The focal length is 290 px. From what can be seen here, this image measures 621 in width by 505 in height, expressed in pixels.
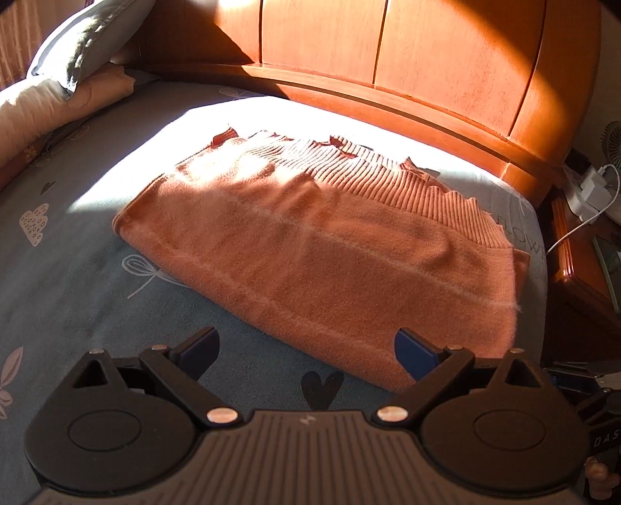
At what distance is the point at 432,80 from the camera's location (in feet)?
1.26

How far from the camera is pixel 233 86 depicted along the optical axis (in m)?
0.58

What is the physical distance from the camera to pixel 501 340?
0.22 meters

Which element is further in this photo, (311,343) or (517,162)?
(517,162)

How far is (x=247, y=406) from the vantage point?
0.22 metres

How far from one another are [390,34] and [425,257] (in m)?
0.39

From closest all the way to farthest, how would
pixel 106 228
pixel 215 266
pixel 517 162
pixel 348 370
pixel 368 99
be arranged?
pixel 348 370 → pixel 215 266 → pixel 106 228 → pixel 517 162 → pixel 368 99

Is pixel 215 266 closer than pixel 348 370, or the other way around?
pixel 348 370

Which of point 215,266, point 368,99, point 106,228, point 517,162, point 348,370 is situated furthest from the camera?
point 368,99

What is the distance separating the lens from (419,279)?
0.856 feet

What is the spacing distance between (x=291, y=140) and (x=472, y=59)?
0.33 m

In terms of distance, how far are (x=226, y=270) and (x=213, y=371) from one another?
97 mm

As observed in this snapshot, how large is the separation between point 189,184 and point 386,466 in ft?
1.20

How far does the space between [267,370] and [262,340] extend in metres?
0.03

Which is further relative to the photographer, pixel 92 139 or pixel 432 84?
pixel 92 139

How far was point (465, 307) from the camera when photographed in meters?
0.25

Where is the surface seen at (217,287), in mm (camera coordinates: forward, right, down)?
(261, -85, 23)

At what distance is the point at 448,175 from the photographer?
0.41 metres

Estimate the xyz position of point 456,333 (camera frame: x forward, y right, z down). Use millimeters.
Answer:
(235, 135, 64)

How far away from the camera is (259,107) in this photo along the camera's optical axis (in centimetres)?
51.3

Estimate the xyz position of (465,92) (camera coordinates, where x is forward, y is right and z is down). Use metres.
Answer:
(0.365, 0.259, -0.280)

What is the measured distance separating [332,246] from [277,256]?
2.14 inches

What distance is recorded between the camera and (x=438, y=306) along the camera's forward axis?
0.25 meters
